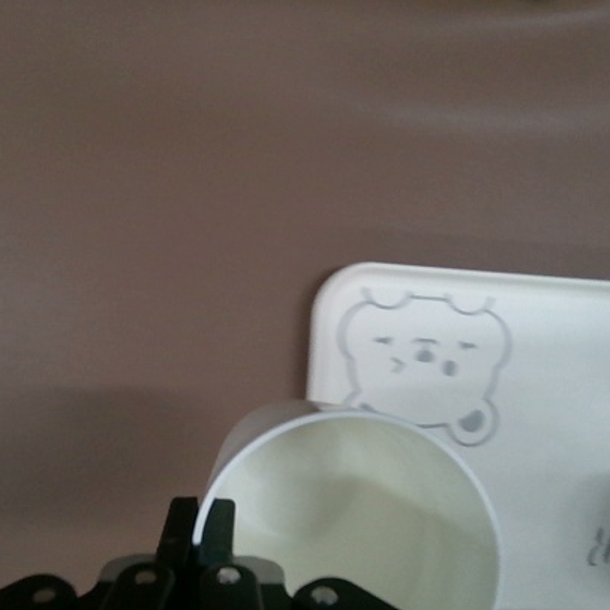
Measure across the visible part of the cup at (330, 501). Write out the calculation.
True size ≈ 7.3 cm
Edges: (217, 465), (500, 555)
Size in pixels = √((500 − 217)² + (555 − 465)²) = 297 px
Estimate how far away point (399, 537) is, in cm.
18.7
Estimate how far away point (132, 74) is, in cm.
33.8
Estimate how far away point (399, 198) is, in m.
0.345
